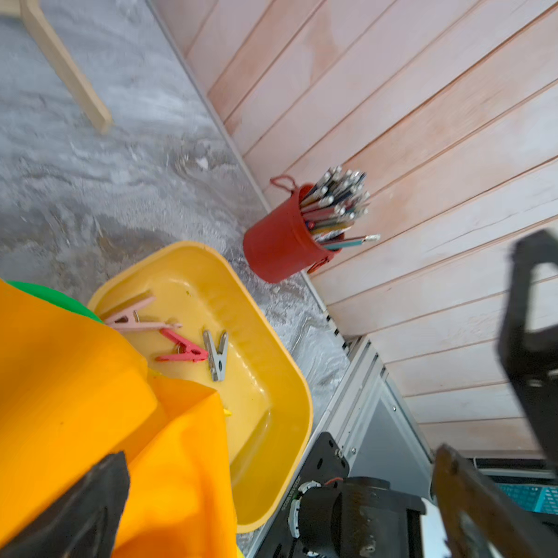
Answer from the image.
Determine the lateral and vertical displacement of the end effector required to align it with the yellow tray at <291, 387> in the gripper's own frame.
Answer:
right: 1.5 centimetres / down: 17.8 centimetres
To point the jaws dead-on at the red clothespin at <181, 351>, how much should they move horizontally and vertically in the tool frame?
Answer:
left: 10.4 centimetres / down: 12.1 centimetres
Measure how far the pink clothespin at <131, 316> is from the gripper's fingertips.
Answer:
about 25.1 centimetres
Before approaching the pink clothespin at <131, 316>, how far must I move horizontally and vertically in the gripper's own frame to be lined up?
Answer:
left: 14.2 centimetres / down: 7.3 centimetres
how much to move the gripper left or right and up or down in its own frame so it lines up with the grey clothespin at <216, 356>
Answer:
left: 7.0 centimetres / down: 13.6 centimetres
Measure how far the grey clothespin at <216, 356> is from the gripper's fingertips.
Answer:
about 26.4 centimetres
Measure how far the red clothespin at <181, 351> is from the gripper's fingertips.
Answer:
about 25.9 centimetres
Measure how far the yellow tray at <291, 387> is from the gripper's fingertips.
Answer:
about 27.9 centimetres
